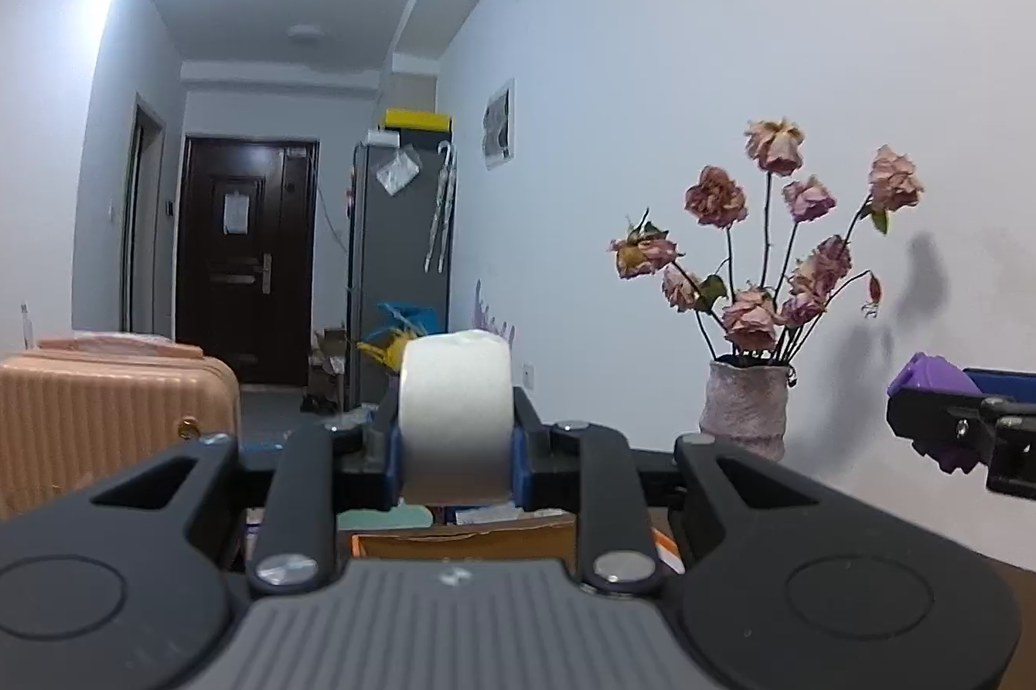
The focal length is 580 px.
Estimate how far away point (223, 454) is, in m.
0.088
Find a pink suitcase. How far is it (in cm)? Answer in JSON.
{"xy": [73, 408], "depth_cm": 49.4}
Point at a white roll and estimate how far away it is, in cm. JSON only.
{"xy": [455, 391], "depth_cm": 11.9}
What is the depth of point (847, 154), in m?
0.783
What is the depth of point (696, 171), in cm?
120.5
